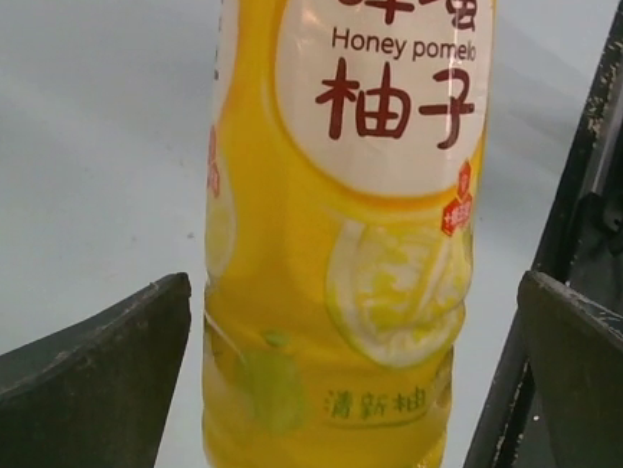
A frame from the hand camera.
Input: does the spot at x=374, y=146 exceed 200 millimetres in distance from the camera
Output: no
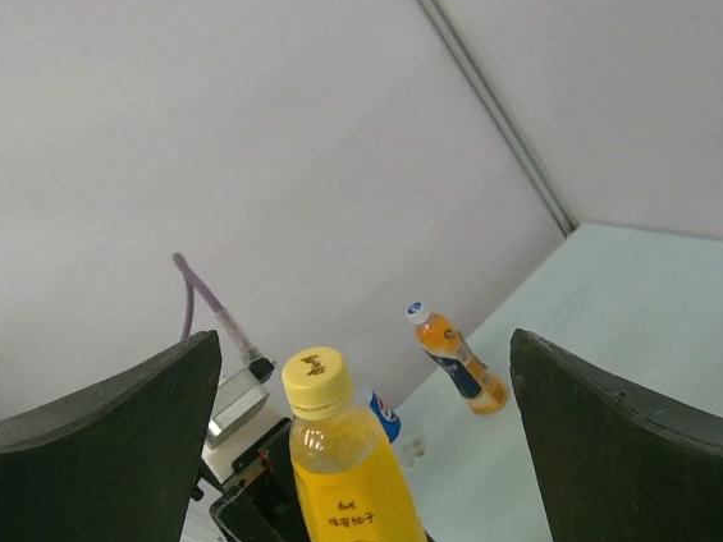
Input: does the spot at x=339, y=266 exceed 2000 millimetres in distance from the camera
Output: no
